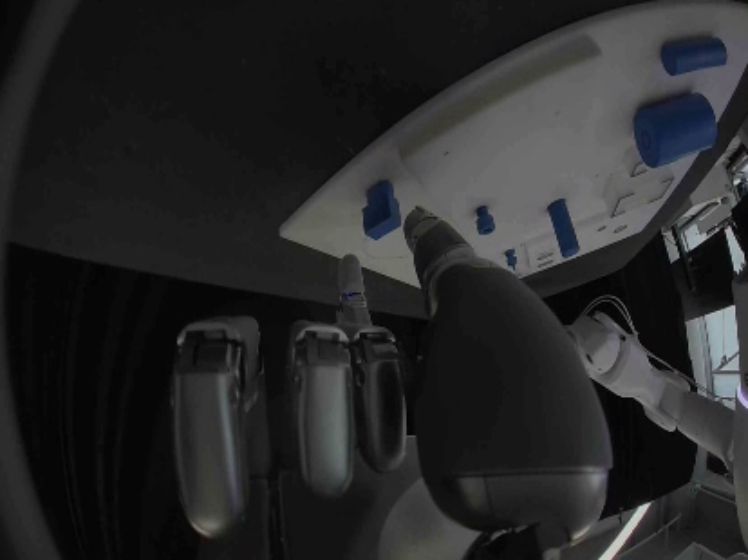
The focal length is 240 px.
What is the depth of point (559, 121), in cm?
9.9
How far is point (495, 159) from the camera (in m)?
0.122
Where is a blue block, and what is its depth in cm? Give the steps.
Position in the image: (380, 208)
Endpoints: (361, 212), (399, 206)
Size in the image = sqrt((399 - 361)**2 + (212 - 206)**2) = 38 px
Actual size ~ 2.4 cm
Distance = focal length * actual size / size in the image = 240 * 2.4 / 38 = 15.2 cm
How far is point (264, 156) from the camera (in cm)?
11.3
